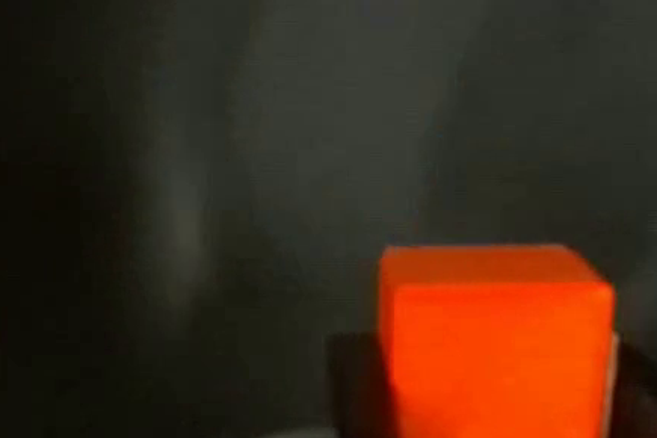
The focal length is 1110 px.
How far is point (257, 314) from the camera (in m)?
0.196
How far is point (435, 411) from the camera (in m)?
0.147
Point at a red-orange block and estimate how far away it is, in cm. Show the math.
Location: (499, 311)
Endpoints: (393, 396), (606, 396)
Apparent size = 606 - 393 = 213 px
Actual size ≈ 2.8 cm
Distance from the camera = focal length · actual size / apparent size = 1110 · 2.8 / 213 = 14.6 cm
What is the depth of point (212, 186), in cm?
19.0
